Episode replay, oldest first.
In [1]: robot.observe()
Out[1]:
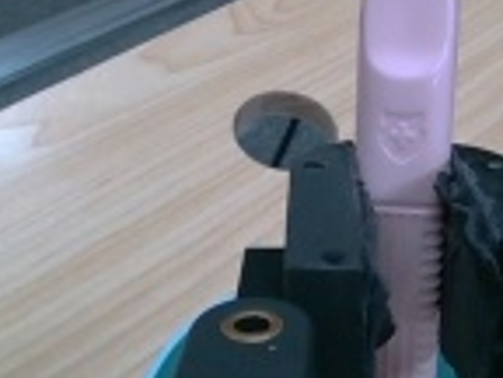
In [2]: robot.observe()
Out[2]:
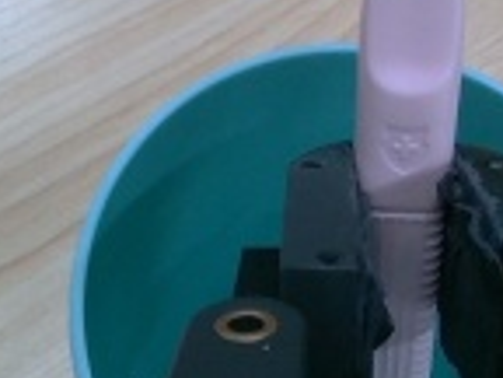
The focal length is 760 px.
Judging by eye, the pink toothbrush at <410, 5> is 0.096 m from the camera.
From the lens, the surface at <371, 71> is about 0.098 m away.
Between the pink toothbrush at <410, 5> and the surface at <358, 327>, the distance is 0.043 m.
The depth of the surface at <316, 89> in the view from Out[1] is 0.386 m.
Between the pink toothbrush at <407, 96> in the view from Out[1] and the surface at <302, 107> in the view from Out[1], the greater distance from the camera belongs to the surface at <302, 107> in the view from Out[1].
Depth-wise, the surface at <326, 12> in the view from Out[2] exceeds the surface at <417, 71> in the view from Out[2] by 0.170 m.
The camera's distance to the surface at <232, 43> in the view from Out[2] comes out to 0.255 m.
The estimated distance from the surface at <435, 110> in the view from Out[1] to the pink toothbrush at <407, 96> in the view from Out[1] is 0.004 m.
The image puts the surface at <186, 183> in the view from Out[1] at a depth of 0.340 m.
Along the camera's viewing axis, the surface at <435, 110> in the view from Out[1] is 0.097 m out.
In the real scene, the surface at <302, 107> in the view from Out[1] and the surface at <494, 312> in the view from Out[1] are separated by 0.311 m, point to point.
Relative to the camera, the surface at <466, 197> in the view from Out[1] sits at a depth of 0.093 m.
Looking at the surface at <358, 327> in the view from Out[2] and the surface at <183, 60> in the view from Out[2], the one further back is the surface at <183, 60> in the view from Out[2].
